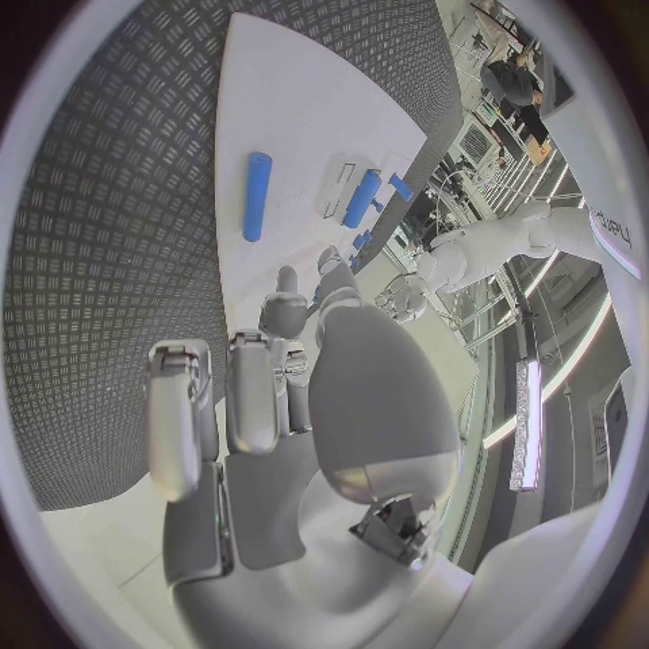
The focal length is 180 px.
What's nearer the camera in this picture, the surface at (457, 235) or the surface at (261, 150)?

the surface at (261, 150)

Tell me the distance between the camera and the cylinder at (256, 196).

~10.1 cm

Compare the depth of the surface at (157, 310) and the surface at (269, 253). Which is farther?

the surface at (269, 253)

What distance separates the surface at (195, 330) from the camera?

~16.9 cm

